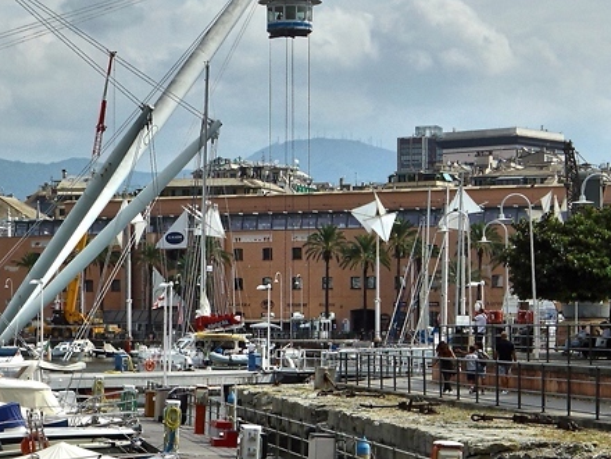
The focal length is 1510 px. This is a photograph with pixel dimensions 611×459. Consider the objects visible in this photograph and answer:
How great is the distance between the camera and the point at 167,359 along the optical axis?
54.7m

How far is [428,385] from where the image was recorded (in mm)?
47241

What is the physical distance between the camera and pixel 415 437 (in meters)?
31.5

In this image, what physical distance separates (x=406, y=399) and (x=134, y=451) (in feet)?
34.8

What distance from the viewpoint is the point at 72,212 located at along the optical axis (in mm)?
70850

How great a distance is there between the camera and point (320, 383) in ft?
163

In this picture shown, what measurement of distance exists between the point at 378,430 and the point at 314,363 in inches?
1298

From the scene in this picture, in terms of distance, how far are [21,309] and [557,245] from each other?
25381 millimetres

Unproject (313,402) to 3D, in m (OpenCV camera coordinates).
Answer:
(0.20, 4.83, 42.46)

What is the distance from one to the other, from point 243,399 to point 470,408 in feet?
44.6

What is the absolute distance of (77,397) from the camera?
49226 millimetres

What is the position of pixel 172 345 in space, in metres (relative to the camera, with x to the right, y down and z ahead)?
(-5.97, 5.23, 67.87)

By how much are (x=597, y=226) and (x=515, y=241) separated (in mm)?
8217

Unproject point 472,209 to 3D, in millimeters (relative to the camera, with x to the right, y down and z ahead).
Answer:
(7793, -932, 72697)

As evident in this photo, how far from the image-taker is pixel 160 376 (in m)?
54.9

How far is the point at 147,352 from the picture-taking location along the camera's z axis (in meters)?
68.2

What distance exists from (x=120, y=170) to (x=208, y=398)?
32074 mm

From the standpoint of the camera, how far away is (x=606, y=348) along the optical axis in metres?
46.4
